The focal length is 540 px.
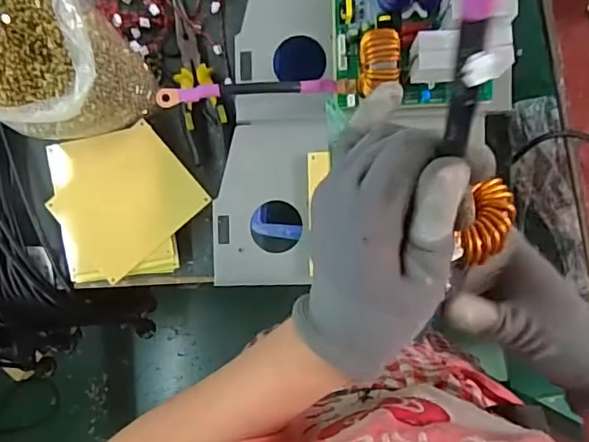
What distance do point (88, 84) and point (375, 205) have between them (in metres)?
0.41

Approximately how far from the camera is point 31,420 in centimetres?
133.6

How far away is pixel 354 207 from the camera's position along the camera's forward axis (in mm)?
248

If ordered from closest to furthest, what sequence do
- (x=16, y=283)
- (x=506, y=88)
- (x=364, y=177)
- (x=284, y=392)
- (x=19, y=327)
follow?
(x=364, y=177) < (x=284, y=392) < (x=506, y=88) < (x=16, y=283) < (x=19, y=327)

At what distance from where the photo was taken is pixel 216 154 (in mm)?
658

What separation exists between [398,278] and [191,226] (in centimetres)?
43.9

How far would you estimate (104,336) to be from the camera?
1.34 metres

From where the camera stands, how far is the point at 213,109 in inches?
25.65

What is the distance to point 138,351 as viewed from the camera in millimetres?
1348

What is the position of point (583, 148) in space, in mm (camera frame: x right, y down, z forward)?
(296, -70, 594)

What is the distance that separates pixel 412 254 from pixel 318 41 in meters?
0.38

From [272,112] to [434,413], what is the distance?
1.205 ft

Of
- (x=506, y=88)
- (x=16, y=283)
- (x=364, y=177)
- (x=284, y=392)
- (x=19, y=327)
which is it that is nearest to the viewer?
(x=364, y=177)

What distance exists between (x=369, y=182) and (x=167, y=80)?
486 mm

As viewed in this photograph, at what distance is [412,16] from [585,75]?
7.32 inches

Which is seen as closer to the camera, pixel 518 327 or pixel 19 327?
pixel 518 327

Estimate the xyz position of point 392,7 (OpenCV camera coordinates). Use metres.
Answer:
(0.090, -0.199, 0.554)

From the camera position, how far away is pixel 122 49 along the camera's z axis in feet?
1.97

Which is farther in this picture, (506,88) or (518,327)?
(506,88)

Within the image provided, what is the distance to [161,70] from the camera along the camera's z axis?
668mm

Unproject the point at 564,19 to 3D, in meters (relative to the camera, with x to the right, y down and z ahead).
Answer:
(0.269, -0.199, 0.597)

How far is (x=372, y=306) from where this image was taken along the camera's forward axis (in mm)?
249

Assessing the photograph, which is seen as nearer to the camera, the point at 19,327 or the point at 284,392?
the point at 284,392
